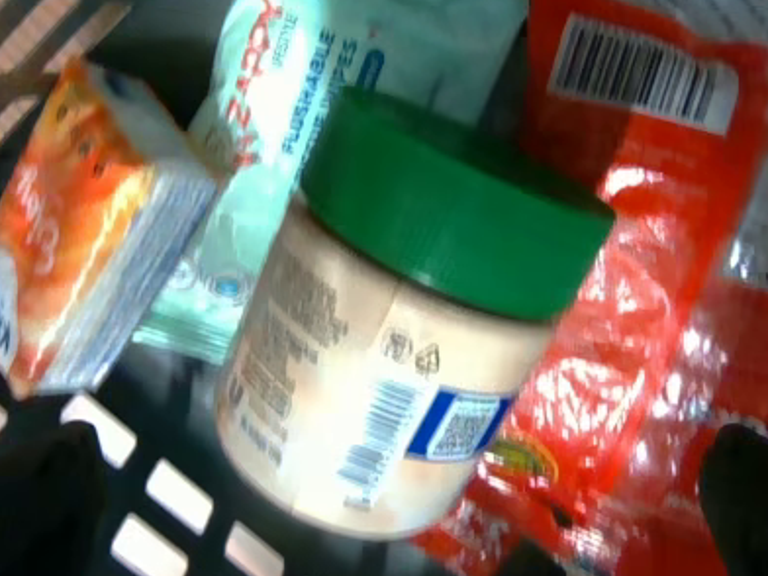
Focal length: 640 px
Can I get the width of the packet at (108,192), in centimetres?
about 5 cm
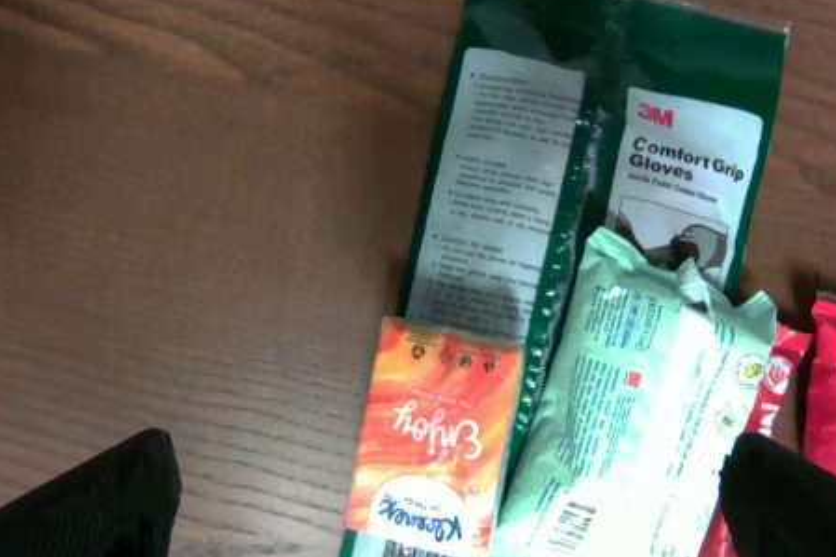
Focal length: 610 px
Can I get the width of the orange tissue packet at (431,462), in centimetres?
about 5 cm
